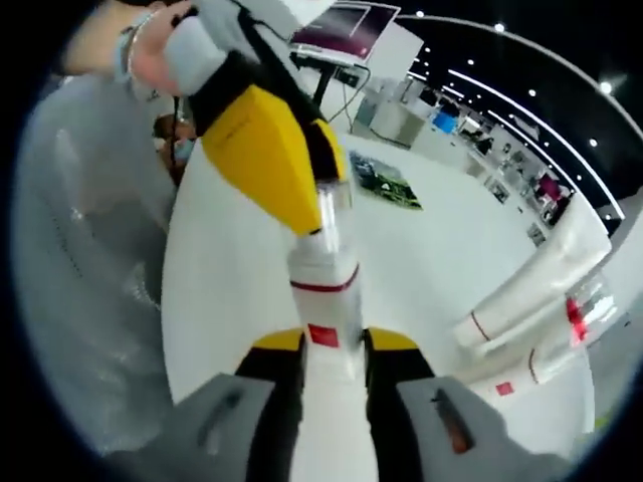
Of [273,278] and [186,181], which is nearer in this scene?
[273,278]

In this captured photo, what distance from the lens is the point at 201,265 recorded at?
15.0cm

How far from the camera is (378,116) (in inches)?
132.39

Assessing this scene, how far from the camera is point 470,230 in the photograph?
376 mm

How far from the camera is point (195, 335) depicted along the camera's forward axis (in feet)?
0.369

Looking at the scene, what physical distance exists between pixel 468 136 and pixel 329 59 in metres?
5.433

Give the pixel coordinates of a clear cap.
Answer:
(333,213)

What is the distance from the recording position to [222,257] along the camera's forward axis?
163 millimetres

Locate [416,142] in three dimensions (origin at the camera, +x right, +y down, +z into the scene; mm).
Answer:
(1254, -1396, 2739)

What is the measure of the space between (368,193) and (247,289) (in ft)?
0.755

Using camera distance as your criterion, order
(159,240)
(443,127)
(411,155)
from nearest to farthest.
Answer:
(159,240) → (411,155) → (443,127)

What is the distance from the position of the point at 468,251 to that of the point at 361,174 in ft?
0.767

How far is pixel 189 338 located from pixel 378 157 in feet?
1.544

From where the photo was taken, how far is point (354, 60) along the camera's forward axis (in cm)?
41.6

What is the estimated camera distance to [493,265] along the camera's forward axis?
0.318 m

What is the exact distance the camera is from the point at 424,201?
0.375 m

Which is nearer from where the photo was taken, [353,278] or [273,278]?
[353,278]

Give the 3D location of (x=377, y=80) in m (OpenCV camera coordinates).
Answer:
(0.908, -3.122, 3.331)
